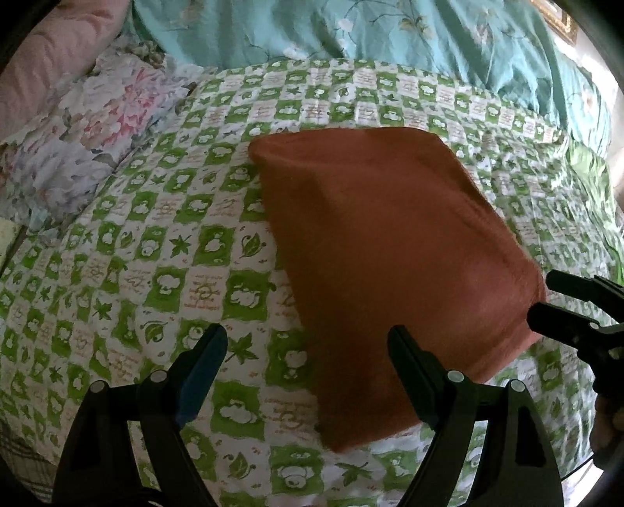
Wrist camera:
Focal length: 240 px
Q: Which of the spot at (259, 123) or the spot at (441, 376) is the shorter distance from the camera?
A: the spot at (441, 376)
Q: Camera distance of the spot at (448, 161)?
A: 0.215 m
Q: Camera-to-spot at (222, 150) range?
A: 0.281 m
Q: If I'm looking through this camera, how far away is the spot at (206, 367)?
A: 0.084 m
